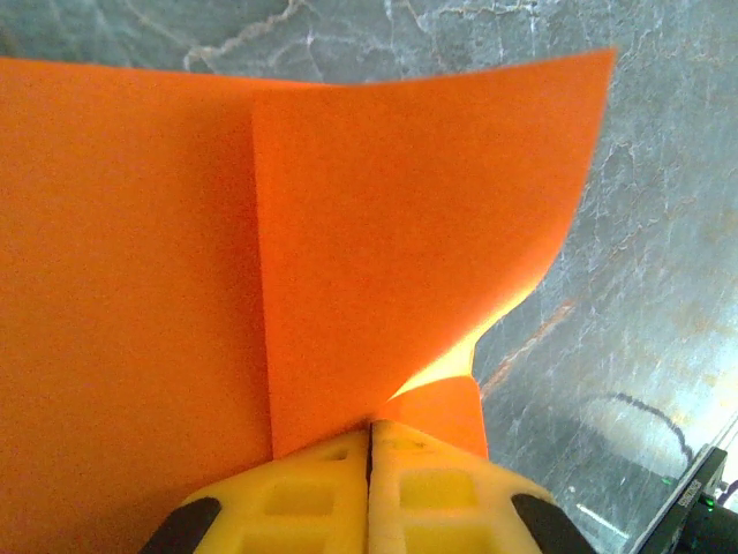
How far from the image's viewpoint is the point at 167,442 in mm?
64

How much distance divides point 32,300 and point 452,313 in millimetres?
73

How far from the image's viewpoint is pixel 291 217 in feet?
0.221

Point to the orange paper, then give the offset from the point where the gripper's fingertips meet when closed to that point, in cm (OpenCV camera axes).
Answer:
[404,230], offset (0.6, -4.3, -1.3)

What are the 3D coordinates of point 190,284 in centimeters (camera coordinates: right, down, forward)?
(-2.3, 0.1, 6.1)

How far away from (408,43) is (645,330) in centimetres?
18.1

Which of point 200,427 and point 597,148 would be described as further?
point 597,148

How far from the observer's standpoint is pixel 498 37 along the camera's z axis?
0.298ft

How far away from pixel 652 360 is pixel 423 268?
18.8 cm

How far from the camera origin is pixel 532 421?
0.144 metres

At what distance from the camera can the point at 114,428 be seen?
59 millimetres

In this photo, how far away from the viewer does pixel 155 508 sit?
0.066 m

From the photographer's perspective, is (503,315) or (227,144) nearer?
(227,144)

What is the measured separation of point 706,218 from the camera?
8.72 inches

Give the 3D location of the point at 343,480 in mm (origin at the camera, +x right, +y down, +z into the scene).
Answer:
(-3, 30, 68)

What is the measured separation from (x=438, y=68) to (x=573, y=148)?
5.4 cm

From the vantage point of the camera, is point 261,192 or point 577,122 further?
point 577,122

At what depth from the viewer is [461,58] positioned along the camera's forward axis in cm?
8.5
